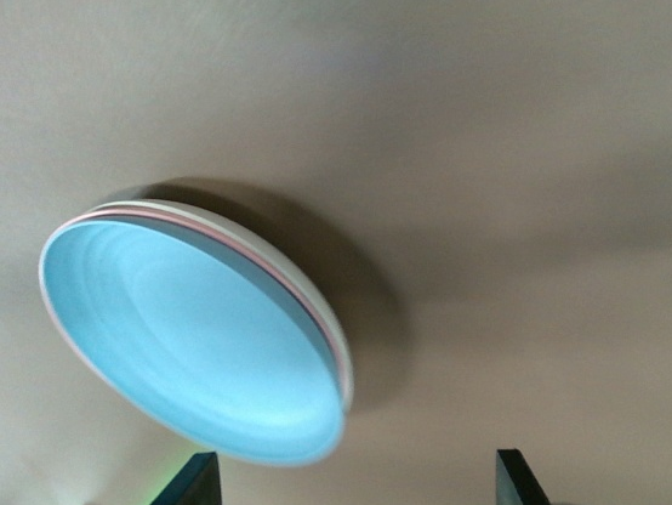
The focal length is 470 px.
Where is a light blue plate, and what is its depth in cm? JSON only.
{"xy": [182, 323], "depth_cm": 31.0}
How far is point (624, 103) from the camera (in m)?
0.169
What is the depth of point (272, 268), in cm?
22.9
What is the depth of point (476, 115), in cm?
18.8
